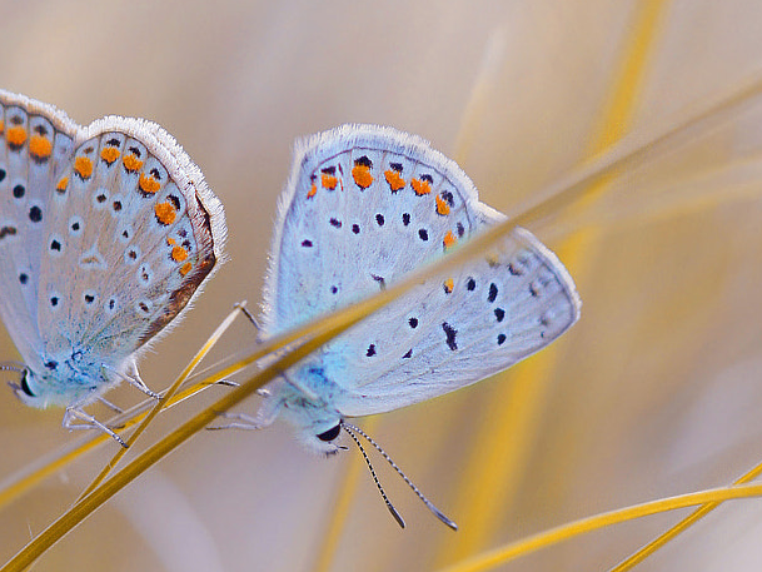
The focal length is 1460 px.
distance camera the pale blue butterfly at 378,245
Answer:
Approximately 8.4 cm.
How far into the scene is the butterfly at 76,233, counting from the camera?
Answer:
Approximately 8.4 cm.
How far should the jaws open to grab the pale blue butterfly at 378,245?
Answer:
Approximately 1.8 cm.
